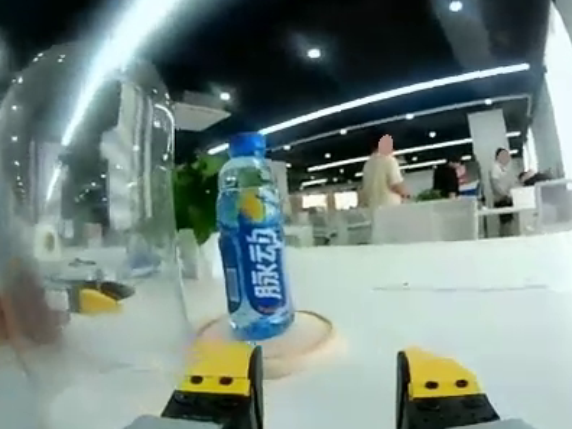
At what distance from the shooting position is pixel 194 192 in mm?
672

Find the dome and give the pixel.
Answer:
(87, 226)

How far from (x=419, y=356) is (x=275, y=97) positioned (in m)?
4.21

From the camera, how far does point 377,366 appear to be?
0.23m

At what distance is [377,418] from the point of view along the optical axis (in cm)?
15.4

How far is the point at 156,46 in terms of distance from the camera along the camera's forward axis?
8.780 feet

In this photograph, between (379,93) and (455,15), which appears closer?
(455,15)

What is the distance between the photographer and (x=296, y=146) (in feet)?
17.73

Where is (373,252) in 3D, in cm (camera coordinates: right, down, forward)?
(28.7, 12.6, 97.5)

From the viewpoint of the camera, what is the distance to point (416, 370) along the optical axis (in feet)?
0.26

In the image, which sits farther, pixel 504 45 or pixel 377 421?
pixel 504 45

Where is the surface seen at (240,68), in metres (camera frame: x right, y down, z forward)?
(-0.580, -1.697, 3.277)

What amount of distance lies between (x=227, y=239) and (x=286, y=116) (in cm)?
446.9

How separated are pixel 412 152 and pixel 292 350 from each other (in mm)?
5376

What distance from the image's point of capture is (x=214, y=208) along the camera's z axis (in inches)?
26.58

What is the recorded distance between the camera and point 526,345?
0.596 feet

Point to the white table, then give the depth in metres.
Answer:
[549,311], 0.225 metres

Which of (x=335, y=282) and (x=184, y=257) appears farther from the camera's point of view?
(x=184, y=257)

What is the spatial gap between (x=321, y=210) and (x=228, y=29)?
3351 millimetres

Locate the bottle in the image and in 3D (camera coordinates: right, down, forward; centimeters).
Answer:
[249, 239], at (-3.5, 2.3, 28.5)
